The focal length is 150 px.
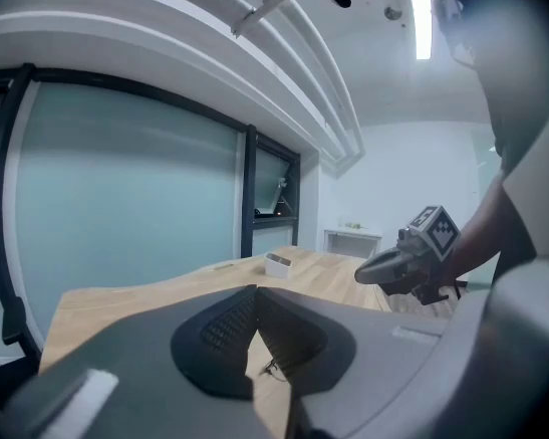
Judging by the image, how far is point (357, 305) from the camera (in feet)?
1.55

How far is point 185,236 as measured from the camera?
966 mm

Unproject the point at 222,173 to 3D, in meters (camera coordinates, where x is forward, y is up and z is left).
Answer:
(1.184, 0.390, 0.434)

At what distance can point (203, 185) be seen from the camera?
1.05m

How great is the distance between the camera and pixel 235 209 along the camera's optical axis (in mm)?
1328

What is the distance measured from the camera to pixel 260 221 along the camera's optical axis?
1498 mm

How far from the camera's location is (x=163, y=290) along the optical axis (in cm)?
44.1

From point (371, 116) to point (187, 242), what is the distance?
3.64 m

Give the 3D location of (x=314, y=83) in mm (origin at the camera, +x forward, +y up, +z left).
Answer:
(982, 1108, -364)

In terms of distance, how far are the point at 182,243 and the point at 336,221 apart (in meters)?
2.68

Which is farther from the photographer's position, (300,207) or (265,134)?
(300,207)

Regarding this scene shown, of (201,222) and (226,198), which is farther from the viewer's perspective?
(226,198)

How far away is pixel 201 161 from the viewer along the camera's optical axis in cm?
101.3

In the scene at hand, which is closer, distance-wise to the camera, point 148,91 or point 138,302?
point 138,302

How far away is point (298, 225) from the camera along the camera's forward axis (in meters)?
2.15

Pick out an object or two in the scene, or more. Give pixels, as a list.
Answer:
- glasses [273,367]

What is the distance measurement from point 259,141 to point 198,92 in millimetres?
760

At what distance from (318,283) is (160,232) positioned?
0.97m
